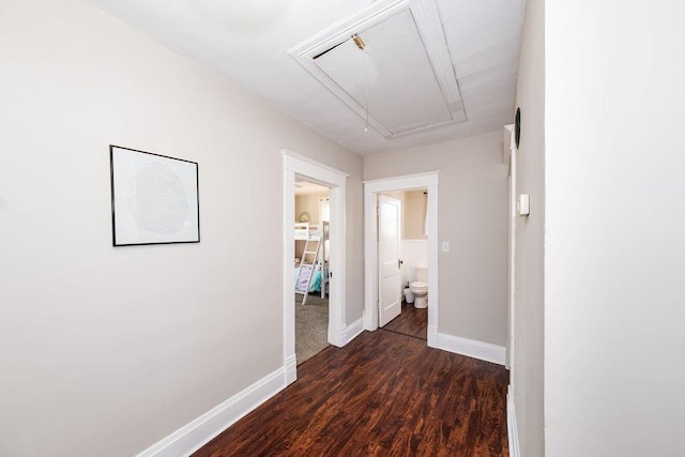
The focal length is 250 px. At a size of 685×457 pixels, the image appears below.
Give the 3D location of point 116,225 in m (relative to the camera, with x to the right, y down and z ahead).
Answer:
(-1.17, -0.02, 1.29)

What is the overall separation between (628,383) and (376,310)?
9.70 ft

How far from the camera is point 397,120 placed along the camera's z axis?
243 cm

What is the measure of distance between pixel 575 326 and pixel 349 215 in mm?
2604

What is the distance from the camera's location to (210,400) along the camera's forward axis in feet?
5.58

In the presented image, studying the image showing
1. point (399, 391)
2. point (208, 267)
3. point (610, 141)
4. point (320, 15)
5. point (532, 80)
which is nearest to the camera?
point (610, 141)

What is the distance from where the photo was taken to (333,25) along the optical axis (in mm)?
1327

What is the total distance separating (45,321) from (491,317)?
11.1 feet

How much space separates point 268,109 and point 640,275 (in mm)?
2350

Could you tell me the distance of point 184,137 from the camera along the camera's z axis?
1.57m

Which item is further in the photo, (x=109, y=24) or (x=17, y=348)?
(x=109, y=24)

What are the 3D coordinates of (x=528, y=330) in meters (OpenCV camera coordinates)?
(0.83, 0.45, 1.11)

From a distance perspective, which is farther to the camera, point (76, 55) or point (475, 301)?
point (475, 301)

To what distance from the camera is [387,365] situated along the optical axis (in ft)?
8.54

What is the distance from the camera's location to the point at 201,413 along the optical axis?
1652 mm

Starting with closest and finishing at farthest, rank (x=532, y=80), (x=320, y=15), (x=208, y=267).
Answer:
1. (x=532, y=80)
2. (x=320, y=15)
3. (x=208, y=267)

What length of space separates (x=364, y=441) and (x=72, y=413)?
1.59 metres

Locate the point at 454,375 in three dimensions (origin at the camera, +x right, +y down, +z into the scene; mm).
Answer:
(1089, 1427, 2428)

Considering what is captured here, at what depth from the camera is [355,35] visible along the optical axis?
1394 millimetres

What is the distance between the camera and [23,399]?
1049mm

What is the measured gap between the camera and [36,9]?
1.08 meters

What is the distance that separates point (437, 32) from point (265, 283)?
2059 mm

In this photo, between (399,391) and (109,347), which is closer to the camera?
(109,347)
